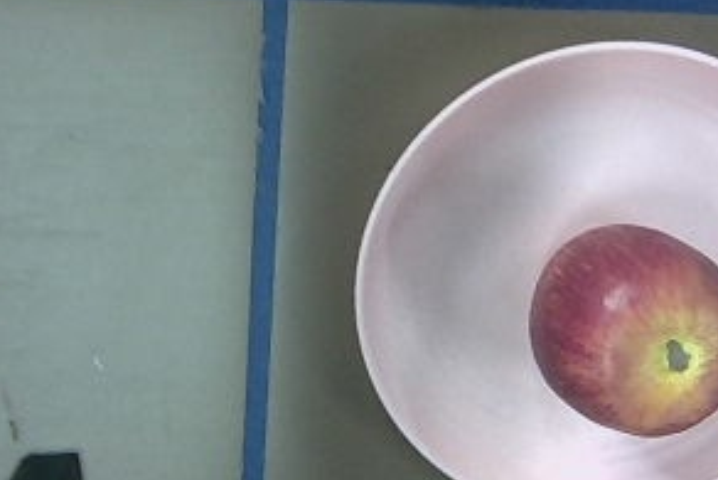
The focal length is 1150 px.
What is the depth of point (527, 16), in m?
0.448
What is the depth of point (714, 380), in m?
0.411
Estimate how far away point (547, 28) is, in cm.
44.9
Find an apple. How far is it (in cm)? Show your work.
Pixel: (638, 336)
Edges: (635, 225), (635, 434)
Span in pixels = 434 - 225 = 209 px
Actual span ~ 7.8 cm
Depth = focal length * actual span / span in pixels = 1150 * 7.8 / 209 = 42.9 cm
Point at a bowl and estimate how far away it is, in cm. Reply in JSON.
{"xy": [655, 134], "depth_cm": 45.5}
